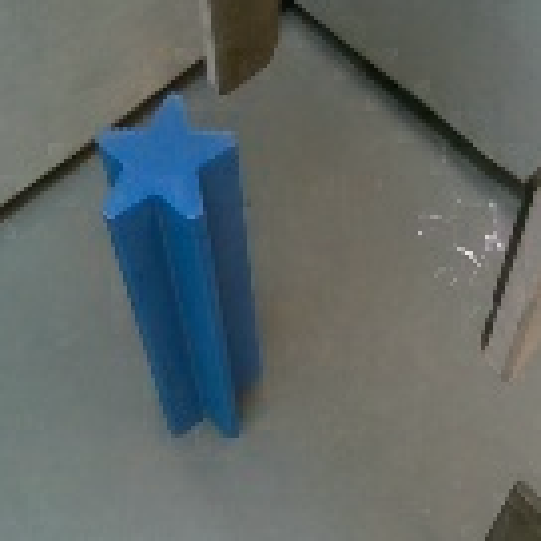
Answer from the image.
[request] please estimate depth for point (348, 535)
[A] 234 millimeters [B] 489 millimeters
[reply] A
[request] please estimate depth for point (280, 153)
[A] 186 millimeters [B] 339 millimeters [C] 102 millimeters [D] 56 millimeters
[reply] B
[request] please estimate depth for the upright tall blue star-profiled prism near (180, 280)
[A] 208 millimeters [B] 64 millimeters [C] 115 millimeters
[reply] A
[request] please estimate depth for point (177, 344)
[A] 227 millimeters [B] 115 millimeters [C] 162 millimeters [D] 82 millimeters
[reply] A
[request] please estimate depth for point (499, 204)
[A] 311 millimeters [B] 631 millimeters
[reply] A
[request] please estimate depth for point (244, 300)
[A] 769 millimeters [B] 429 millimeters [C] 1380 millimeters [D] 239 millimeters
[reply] D
